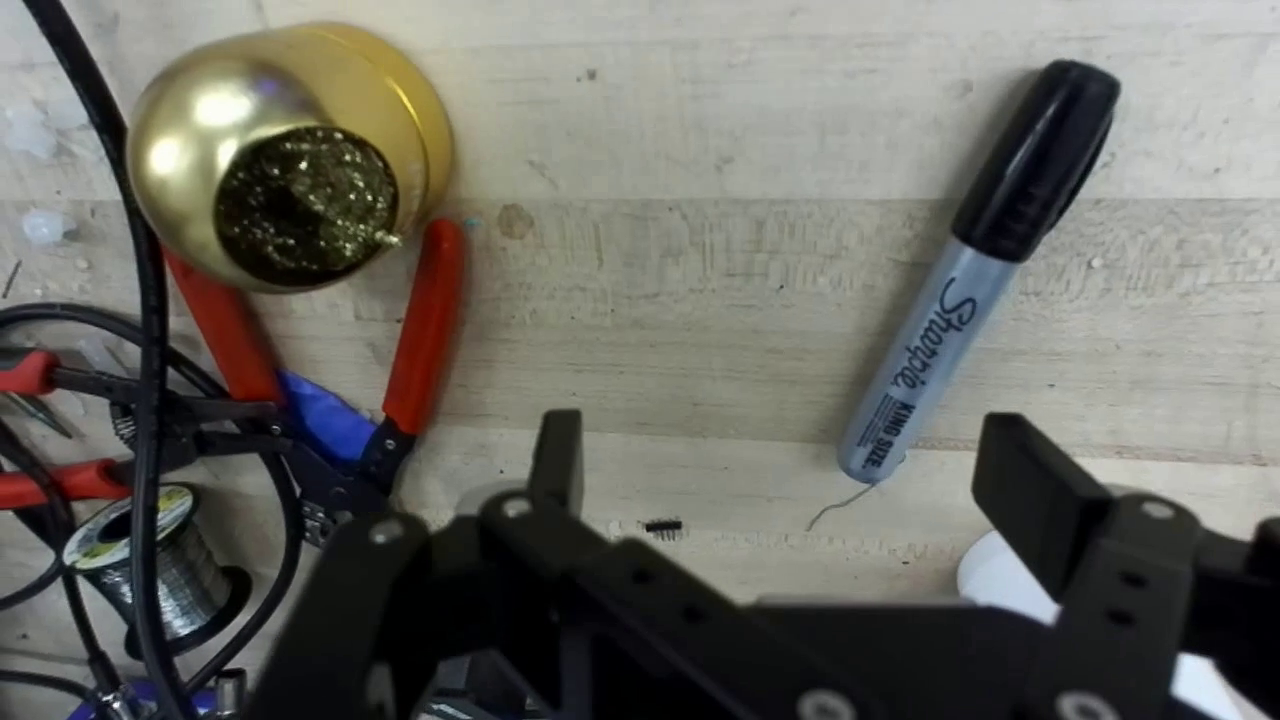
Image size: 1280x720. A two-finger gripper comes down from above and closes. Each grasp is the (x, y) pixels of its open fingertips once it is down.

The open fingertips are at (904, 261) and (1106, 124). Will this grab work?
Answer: No

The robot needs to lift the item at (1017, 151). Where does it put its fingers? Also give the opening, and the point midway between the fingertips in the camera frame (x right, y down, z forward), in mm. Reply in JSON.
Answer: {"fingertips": [[881, 275], [1012, 318]], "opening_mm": 43, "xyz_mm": [93, -20, 227]}

